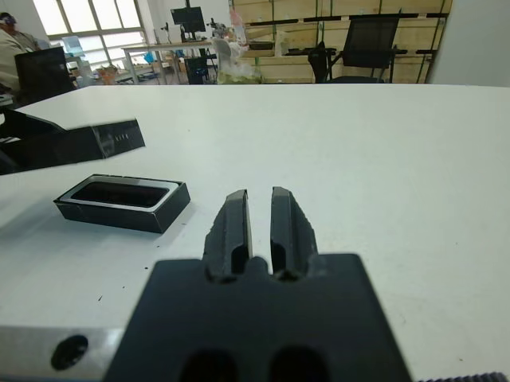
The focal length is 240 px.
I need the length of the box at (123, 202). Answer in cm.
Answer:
Maybe 11.0 centimeters.
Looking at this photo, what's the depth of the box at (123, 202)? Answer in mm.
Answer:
Close to 198 millimeters.
